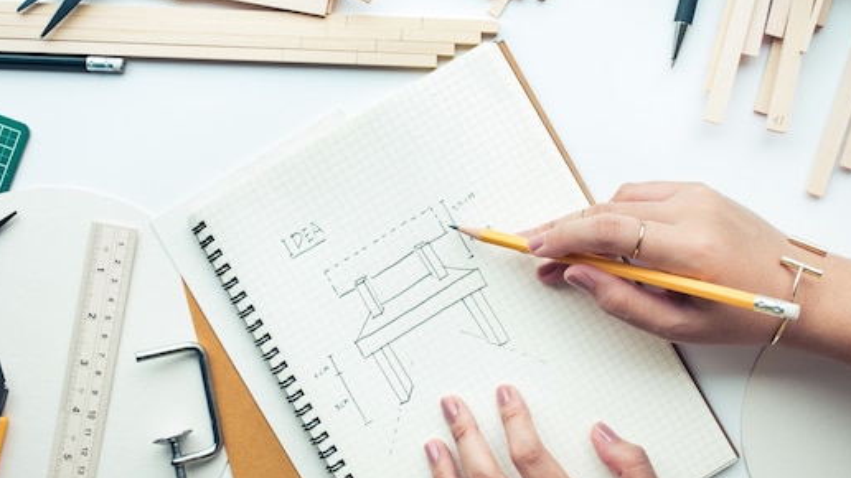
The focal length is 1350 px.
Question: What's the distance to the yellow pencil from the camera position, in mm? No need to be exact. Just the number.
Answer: 687

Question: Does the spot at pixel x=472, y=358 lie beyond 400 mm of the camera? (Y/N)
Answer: Y.

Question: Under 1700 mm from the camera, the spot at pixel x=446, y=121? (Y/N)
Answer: Y.

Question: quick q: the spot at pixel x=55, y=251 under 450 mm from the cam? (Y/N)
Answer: N.

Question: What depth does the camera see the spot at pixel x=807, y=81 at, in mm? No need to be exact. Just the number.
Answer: 759

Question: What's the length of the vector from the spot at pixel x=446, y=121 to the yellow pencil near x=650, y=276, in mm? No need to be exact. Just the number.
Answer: 144

